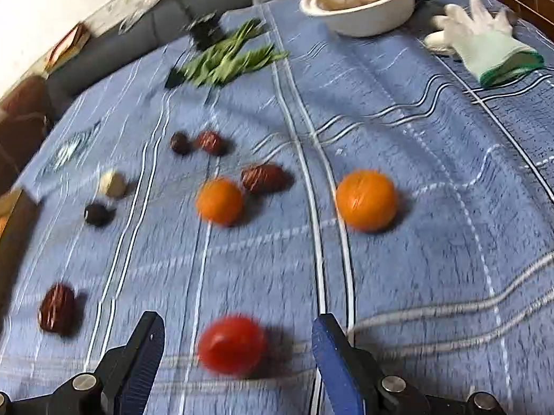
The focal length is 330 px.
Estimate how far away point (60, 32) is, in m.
1.428
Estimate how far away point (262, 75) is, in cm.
33.2
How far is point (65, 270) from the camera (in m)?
0.273
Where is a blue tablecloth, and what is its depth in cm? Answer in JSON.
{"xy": [454, 240], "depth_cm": 13.2}
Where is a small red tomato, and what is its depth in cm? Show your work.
Pixel: (232, 344)
Opposite edges: (197, 346), (268, 346)
Size in pixels = 268 - 197 = 71 px
Physical size ~ 3.1 cm
Distance from the camera = focal length * physical size / size in pixels = 330 * 3.1 / 71 = 14.4 cm
